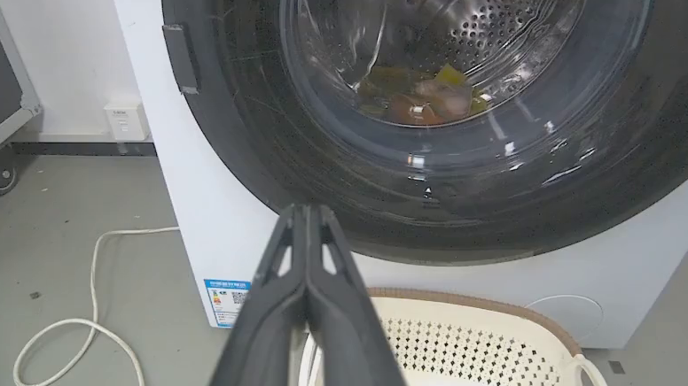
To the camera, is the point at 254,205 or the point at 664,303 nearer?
the point at 254,205

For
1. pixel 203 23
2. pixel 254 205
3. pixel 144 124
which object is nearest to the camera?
pixel 203 23

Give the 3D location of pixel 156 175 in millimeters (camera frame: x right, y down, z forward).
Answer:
(-474, -43, 1066)

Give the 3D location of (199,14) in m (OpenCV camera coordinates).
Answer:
(-0.122, -0.151, 0.357)

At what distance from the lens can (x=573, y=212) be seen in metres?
0.432

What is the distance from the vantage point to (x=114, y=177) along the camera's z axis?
3.512 ft

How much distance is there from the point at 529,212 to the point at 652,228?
0.556ft

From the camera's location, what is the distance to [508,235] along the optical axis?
45.6cm

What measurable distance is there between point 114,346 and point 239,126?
488 millimetres

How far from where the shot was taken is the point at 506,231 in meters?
0.453

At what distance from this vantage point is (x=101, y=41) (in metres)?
0.966

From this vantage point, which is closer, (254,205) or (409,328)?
(254,205)

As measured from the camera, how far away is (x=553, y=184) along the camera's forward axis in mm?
426

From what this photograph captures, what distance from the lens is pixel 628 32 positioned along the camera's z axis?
37.3 centimetres

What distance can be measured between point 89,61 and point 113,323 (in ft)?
2.142

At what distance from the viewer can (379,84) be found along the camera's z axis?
1.472 feet

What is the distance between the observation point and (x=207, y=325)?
2.307ft

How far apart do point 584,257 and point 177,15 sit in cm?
51.0

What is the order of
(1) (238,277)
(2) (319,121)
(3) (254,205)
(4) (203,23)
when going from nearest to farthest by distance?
(4) (203,23)
(2) (319,121)
(3) (254,205)
(1) (238,277)

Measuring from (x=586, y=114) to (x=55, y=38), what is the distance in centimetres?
110.2

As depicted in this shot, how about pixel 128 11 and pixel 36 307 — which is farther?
pixel 36 307

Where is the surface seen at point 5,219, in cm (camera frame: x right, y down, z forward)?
(-79.4, 6.2, 95.1)

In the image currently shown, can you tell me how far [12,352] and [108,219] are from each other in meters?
0.339
